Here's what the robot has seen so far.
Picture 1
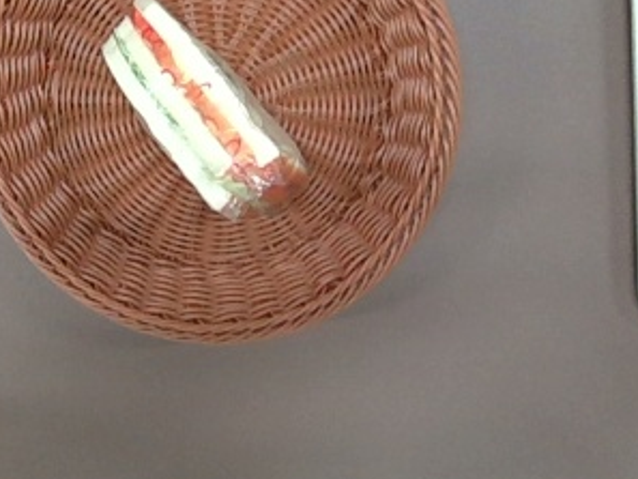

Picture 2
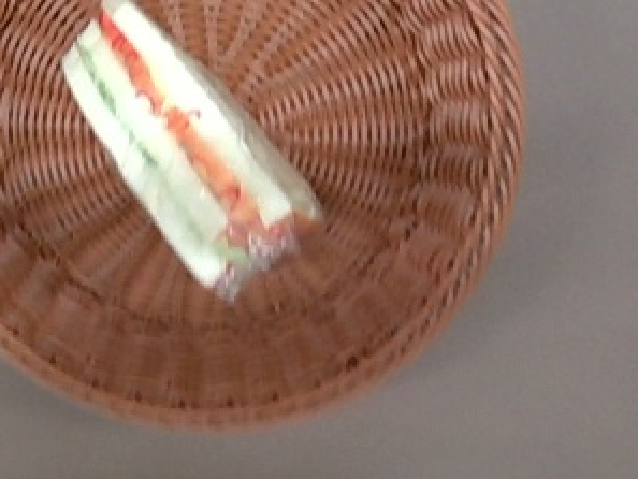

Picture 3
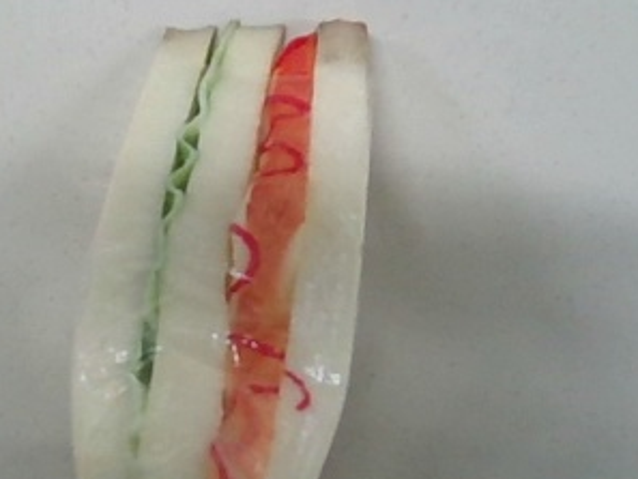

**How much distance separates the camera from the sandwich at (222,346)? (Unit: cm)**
14 cm

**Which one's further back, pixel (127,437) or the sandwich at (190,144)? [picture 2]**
Pixel (127,437)

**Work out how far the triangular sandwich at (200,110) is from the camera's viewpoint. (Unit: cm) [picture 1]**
45 cm

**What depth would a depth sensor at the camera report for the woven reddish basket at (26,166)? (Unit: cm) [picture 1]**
52 cm

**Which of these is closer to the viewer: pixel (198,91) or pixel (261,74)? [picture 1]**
Pixel (198,91)

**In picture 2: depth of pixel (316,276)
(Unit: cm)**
45 cm

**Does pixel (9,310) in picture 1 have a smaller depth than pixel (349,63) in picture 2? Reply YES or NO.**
NO

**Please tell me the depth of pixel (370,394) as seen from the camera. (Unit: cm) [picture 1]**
61 cm

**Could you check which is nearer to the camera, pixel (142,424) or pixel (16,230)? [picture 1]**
Pixel (16,230)

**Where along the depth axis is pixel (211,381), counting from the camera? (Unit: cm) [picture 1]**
60 cm

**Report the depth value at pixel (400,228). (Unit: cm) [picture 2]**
44 cm

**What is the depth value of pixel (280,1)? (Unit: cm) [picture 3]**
19 cm

